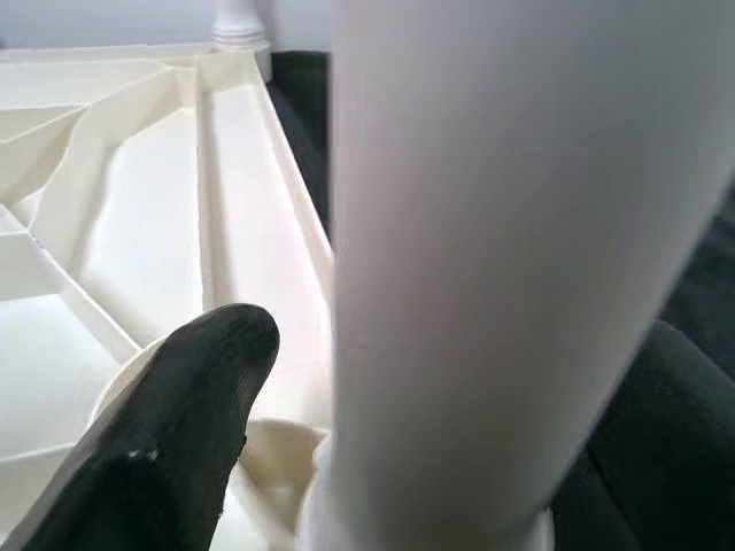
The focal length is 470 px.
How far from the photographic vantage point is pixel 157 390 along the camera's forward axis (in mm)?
62

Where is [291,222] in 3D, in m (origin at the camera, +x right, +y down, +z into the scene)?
(-0.042, -0.026, 0.247)

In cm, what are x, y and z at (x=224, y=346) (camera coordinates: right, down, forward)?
(-2.3, 1.2, 7.3)

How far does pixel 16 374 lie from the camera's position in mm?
163

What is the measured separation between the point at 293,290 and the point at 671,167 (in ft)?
0.56

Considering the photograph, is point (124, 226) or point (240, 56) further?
point (240, 56)

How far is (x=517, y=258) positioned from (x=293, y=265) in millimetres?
179

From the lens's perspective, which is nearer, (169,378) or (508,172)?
(508,172)

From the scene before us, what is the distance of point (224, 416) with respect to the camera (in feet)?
0.22

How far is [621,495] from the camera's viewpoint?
0.07m

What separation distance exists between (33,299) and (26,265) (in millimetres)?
21

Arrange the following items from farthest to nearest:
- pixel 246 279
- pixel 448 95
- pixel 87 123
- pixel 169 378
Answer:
1. pixel 87 123
2. pixel 246 279
3. pixel 169 378
4. pixel 448 95

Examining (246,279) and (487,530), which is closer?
(487,530)

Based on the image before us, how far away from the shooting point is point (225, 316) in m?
0.08

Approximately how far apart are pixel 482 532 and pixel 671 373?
3.5 cm

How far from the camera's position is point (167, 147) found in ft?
1.11

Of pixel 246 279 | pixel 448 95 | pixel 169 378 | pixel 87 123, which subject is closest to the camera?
pixel 448 95

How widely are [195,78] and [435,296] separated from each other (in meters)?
0.41

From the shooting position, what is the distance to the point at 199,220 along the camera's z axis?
0.24 m

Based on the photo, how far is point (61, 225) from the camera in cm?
24.4

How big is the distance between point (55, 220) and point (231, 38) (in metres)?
0.27

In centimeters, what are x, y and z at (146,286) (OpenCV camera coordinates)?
(-10.1, 0.7, 20.8)

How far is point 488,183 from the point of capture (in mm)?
43
